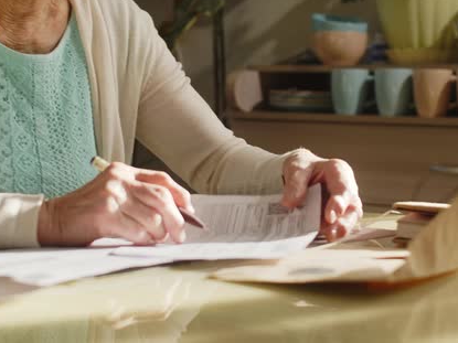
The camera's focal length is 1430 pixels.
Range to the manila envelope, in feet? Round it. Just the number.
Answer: 4
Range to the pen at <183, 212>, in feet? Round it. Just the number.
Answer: 5
